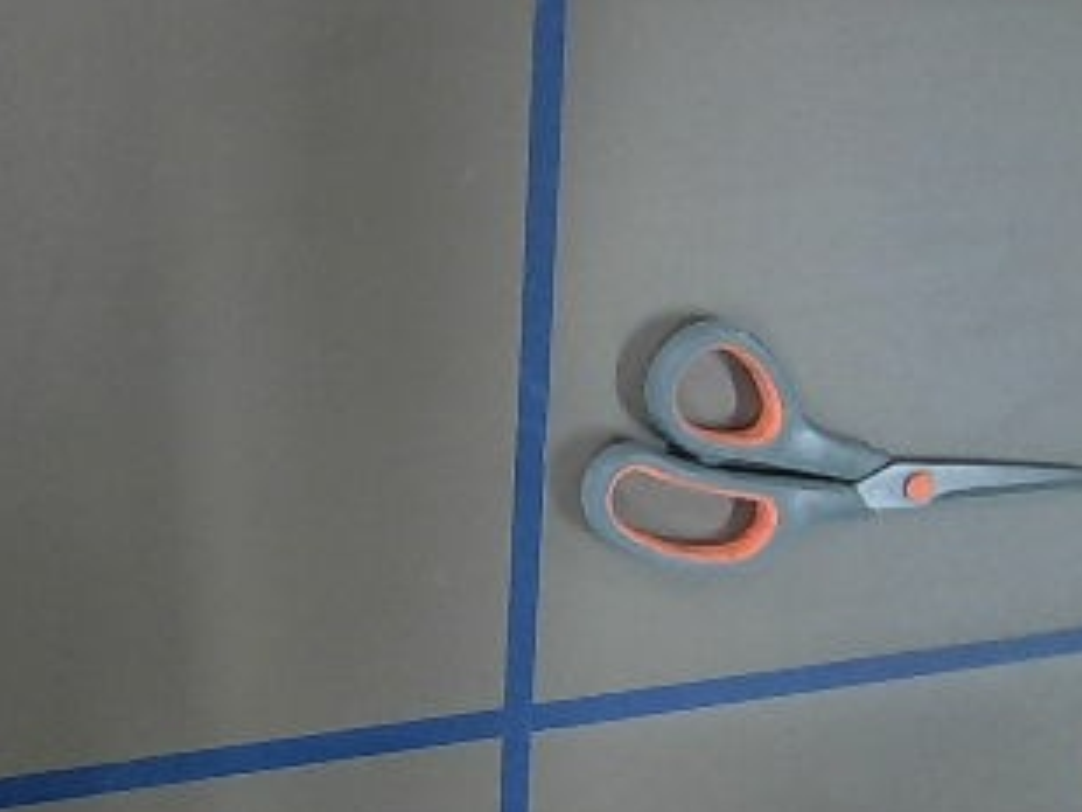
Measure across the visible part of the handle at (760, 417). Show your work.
Real size: about 3.2 cm
Endpoints: (719, 465), (789, 386)
Apparent size = sqrt((789 - 719)^2 + (465 - 386)^2) = 106 px
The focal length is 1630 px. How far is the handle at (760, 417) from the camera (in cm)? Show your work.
Distance from the camera = focal length * real size / apparent size = 1630 * 3.2 / 106 = 49.2 cm
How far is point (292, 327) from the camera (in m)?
0.460
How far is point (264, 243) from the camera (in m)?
0.451
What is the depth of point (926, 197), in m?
0.508
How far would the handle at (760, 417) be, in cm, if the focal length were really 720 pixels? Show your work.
Distance from the camera = focal length * real size / apparent size = 720 * 3.2 / 106 = 21.7 cm
